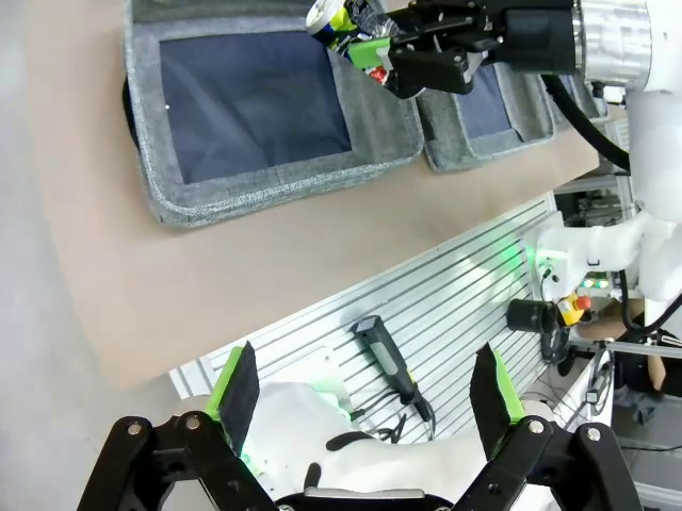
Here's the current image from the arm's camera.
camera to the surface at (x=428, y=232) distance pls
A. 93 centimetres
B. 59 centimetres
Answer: B.
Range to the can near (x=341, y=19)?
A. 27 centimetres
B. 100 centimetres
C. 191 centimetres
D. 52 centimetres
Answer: A.
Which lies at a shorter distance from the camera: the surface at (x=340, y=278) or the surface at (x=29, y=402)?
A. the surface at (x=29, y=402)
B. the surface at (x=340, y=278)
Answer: B.
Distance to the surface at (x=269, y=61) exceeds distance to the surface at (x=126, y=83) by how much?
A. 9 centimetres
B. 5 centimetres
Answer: A.
